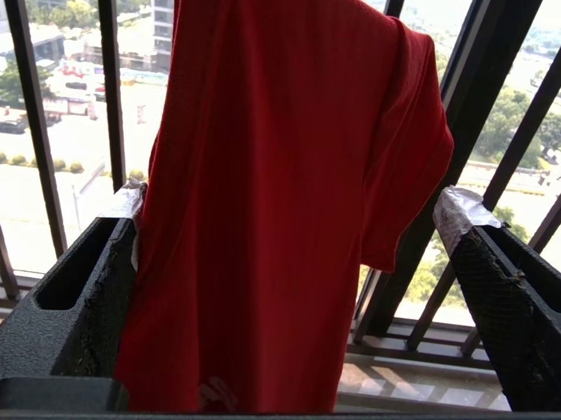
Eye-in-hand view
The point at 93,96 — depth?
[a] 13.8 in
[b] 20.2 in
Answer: [b] 20.2 in
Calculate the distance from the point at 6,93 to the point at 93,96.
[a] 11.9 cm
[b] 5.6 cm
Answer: [a] 11.9 cm
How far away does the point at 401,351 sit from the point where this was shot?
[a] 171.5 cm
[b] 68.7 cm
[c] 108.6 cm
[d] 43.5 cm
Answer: [b] 68.7 cm
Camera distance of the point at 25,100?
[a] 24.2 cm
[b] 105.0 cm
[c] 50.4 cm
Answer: [c] 50.4 cm
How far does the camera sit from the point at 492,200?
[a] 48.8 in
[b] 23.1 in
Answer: [b] 23.1 in
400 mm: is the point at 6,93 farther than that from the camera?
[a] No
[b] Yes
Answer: [b] Yes
